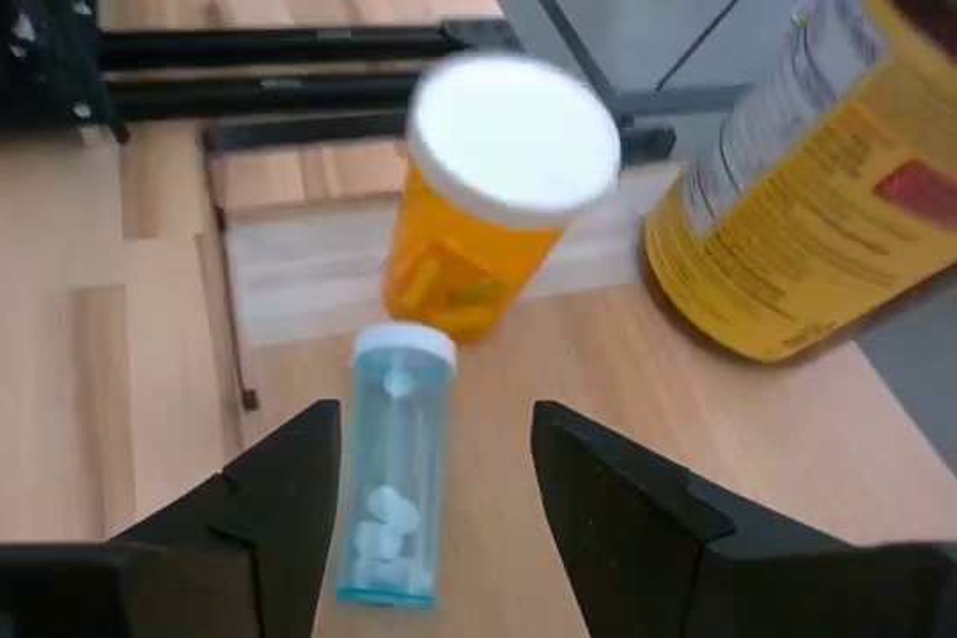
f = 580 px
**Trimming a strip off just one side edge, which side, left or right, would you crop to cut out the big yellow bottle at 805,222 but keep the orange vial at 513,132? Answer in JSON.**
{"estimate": "right"}

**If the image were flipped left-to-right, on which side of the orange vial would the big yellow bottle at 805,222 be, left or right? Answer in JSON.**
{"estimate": "left"}

